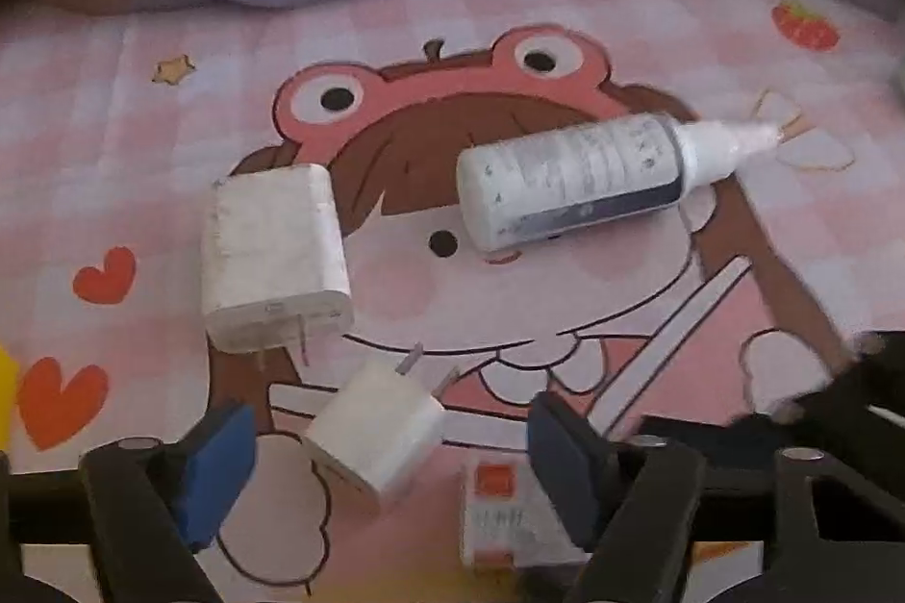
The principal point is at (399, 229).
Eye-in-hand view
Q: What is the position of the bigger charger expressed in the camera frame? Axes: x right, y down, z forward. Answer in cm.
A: -3.6, 0.6, 20.7
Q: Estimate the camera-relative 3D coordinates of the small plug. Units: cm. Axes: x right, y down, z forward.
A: -0.5, 5.0, 17.2
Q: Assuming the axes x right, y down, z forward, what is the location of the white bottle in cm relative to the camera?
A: 5.5, -1.8, 21.4
